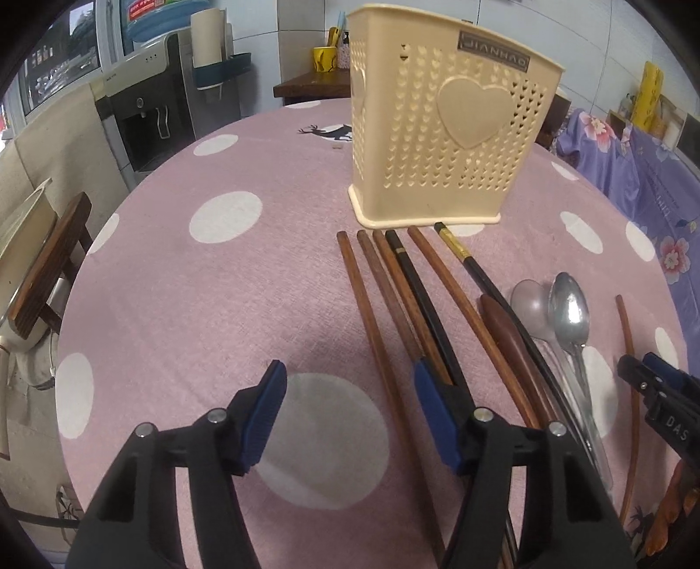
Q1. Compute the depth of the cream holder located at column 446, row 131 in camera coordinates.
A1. 13.4 centimetres.

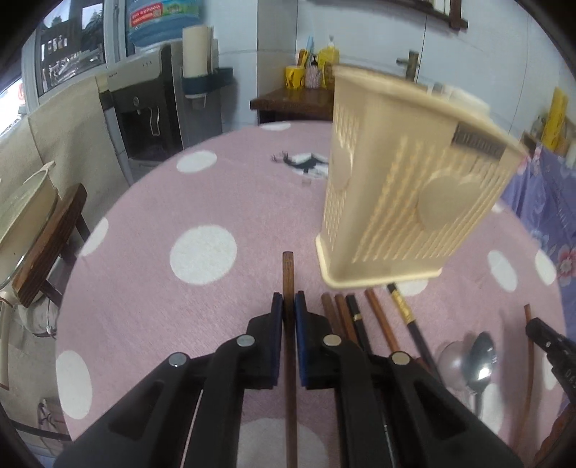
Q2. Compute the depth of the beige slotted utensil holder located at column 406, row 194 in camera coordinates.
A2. 10.5 centimetres.

